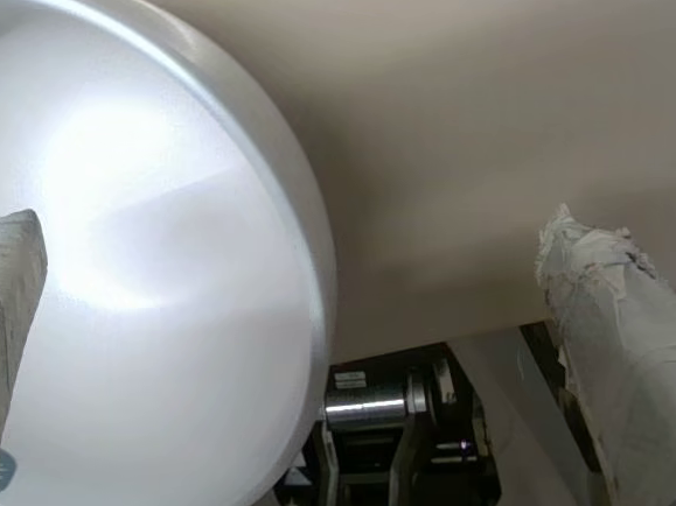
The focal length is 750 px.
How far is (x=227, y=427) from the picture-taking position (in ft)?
0.462

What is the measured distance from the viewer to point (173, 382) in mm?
152

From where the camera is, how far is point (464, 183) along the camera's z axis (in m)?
0.179

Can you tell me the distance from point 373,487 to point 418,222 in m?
0.922

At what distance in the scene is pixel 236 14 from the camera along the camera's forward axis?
0.173m

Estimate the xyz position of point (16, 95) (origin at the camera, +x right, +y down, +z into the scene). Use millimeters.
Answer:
(-63, -31, 143)

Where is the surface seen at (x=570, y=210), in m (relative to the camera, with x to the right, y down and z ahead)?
(0.051, -0.009, 0.177)

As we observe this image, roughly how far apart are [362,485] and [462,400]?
188 mm

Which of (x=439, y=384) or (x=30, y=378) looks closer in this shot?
(x=30, y=378)

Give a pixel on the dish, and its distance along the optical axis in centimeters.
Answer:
(141, 265), 16.0 centimeters

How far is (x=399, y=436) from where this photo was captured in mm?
1077

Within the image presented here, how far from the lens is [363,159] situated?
0.594 ft

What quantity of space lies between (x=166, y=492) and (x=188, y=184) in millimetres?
61

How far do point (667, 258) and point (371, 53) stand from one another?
7.9cm

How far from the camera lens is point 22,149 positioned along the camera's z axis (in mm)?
150

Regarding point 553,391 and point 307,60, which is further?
point 553,391

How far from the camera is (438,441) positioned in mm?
1128

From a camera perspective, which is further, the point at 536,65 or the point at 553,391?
the point at 553,391
